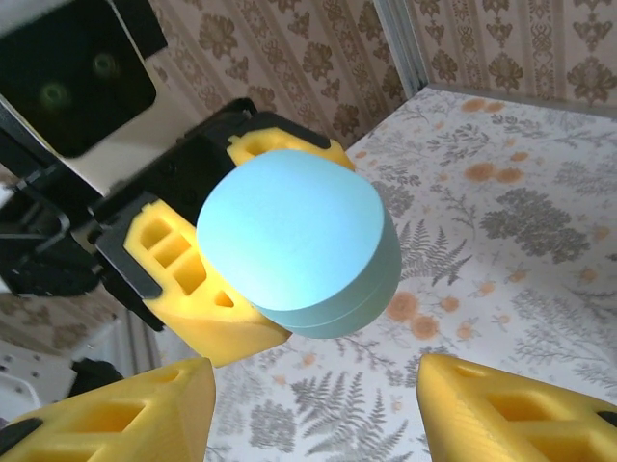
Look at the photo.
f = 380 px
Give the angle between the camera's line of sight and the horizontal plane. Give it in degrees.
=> approximately 37 degrees
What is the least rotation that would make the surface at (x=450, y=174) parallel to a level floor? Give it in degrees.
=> approximately 0 degrees
